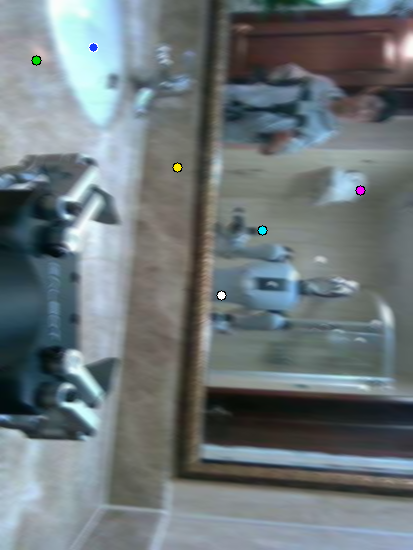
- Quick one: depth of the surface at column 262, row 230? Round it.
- 265 cm
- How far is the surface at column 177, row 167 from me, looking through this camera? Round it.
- 82 cm
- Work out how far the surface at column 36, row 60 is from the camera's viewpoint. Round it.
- 42 cm
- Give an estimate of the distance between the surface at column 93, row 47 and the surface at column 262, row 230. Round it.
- 216 cm
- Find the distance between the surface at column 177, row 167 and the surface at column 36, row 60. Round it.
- 42 cm
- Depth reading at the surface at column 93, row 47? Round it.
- 57 cm
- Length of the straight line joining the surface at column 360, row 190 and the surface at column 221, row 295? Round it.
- 152 cm
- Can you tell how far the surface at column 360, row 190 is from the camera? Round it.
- 240 cm
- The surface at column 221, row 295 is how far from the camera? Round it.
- 154 cm
